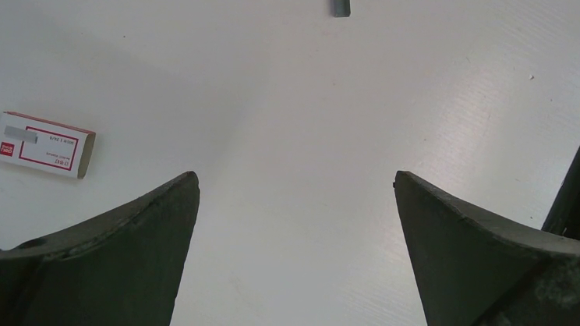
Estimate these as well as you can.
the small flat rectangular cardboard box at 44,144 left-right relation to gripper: Left
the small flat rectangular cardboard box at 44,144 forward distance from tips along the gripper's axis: 0.09 meters
